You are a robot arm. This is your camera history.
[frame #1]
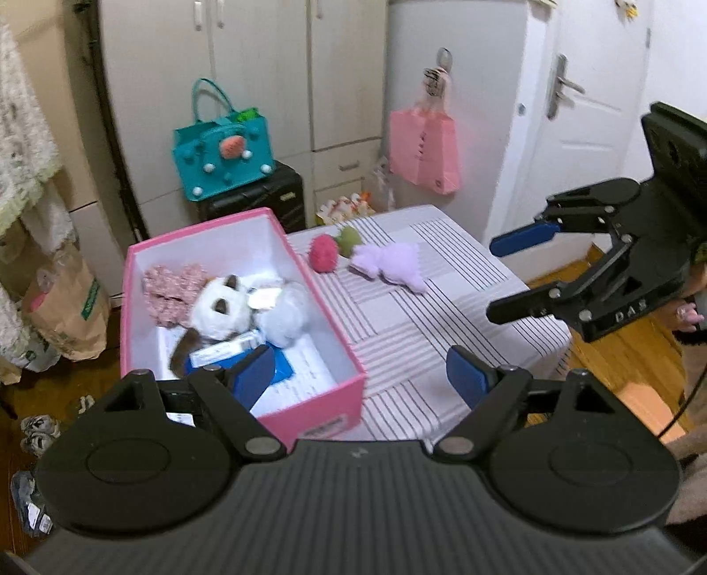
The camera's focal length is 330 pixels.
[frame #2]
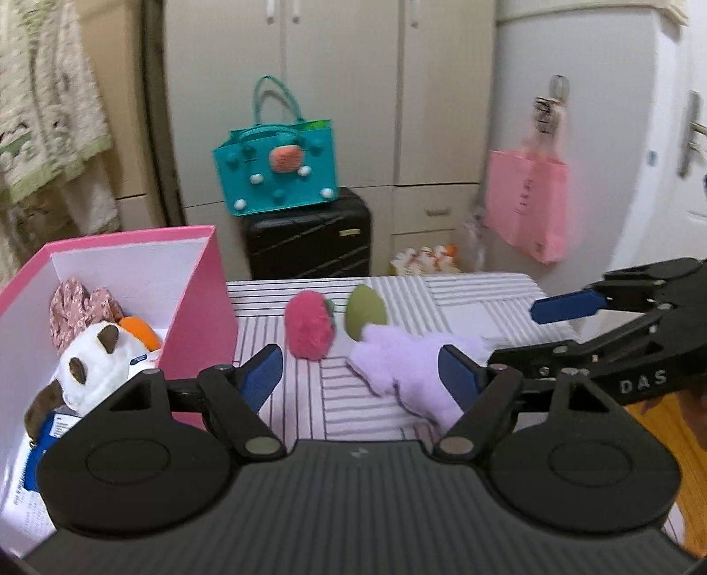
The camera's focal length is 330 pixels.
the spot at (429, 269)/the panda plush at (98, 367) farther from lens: the spot at (429, 269)
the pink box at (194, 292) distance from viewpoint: 0.188 m
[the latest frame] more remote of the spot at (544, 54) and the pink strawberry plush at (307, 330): the spot at (544, 54)
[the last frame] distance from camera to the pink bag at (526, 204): 0.805 m
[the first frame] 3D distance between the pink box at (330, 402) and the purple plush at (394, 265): 0.266 m
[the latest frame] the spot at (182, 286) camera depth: 0.263 m
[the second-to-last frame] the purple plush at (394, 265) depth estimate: 0.476 m
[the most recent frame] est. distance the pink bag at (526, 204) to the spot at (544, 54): 0.466 m
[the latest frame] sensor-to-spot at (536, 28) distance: 0.668 m
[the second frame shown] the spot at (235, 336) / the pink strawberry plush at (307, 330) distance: 0.081 m
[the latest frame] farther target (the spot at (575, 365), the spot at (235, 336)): the spot at (235, 336)
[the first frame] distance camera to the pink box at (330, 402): 0.248 m
